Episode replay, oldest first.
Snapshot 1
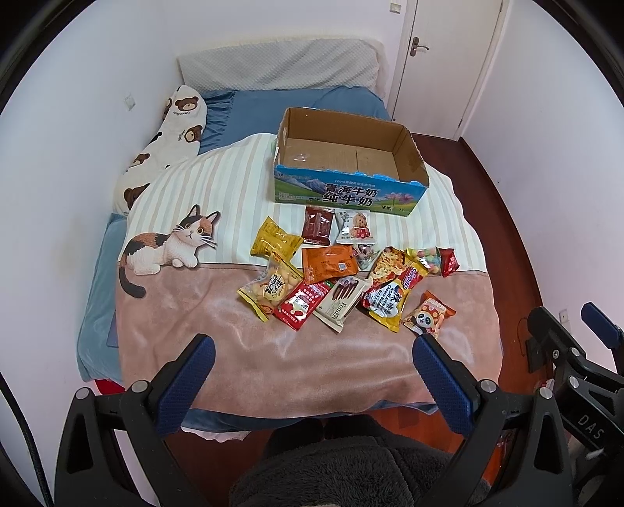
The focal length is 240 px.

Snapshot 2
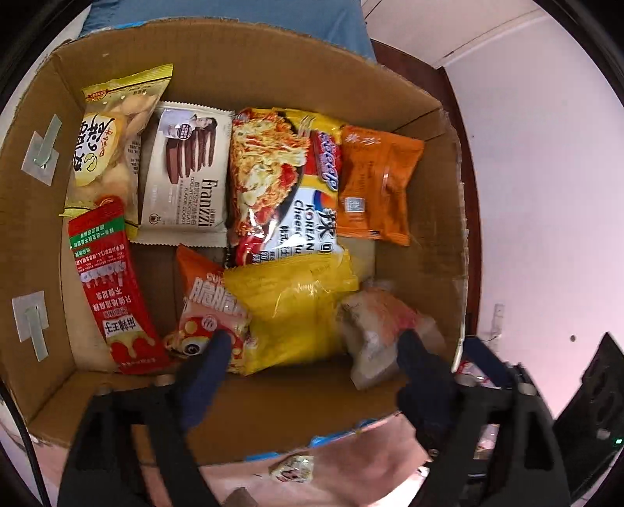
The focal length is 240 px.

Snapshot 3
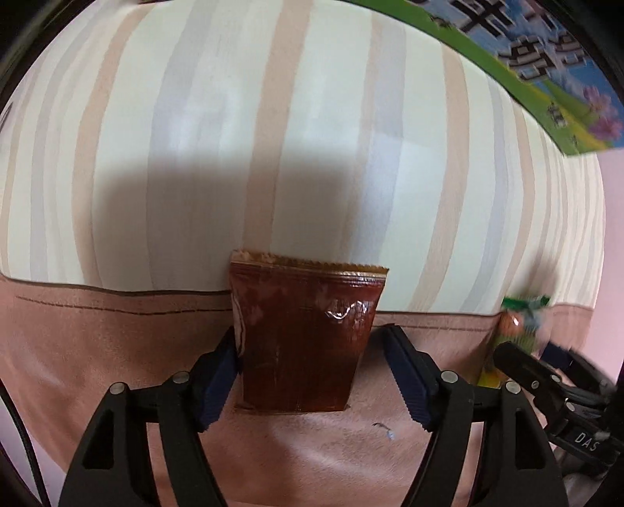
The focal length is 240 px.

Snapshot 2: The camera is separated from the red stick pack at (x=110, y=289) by 12.6 cm.
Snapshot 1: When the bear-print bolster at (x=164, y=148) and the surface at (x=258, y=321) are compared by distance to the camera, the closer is the surface at (x=258, y=321).
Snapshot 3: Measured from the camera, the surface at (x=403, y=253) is 9.1 cm away.
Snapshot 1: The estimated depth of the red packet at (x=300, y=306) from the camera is 46.0 cm.
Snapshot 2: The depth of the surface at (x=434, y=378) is 7.4 cm.
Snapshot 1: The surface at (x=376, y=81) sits 147.2 cm from the camera.
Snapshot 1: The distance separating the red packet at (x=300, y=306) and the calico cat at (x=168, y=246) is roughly 32.9 cm.
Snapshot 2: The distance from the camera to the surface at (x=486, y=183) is 132.3 cm.
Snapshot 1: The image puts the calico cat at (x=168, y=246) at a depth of 47.2 cm.
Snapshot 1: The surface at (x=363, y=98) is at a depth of 138.4 cm.
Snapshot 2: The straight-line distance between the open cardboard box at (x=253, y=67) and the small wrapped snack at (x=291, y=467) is 45.7 cm.
